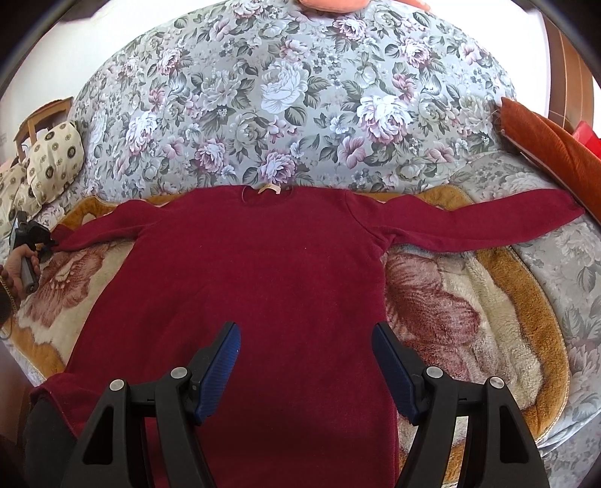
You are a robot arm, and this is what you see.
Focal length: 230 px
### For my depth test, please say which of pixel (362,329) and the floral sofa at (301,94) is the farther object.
floral sofa at (301,94)

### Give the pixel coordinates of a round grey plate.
No round grey plate in view

